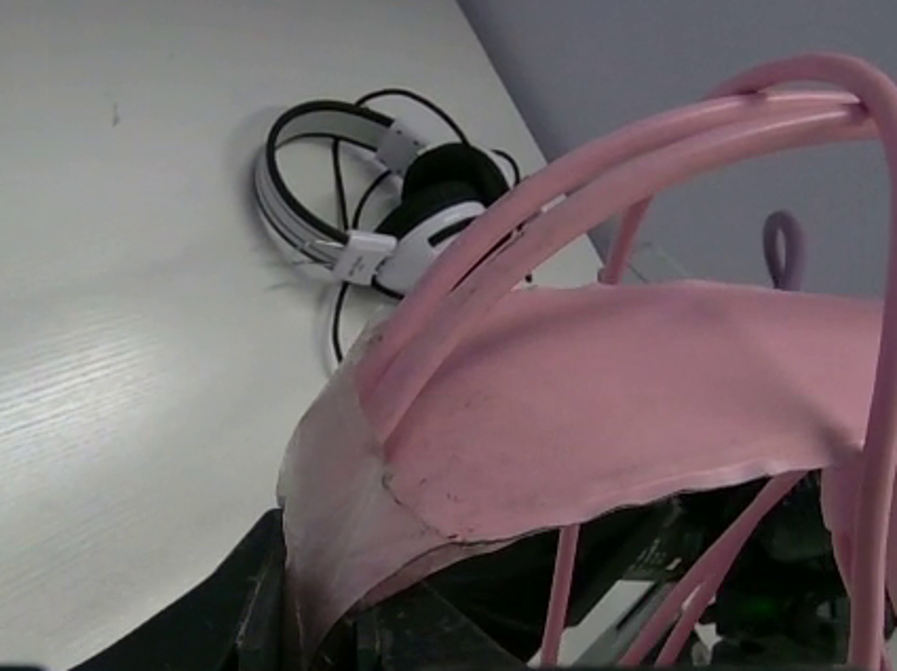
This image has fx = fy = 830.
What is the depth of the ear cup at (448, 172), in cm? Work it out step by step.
Actual size ≈ 7.5 cm
Edge pixels: (410, 168), (505, 178)
Size in pixels = √((505 - 410)² + (178 - 168)²) = 96 px
Distance = focal length × actual size / size in pixels = 830 × 7.5 / 96 = 64.8 cm
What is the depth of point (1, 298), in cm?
47.2
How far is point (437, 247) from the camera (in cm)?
58.4
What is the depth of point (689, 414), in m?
0.105
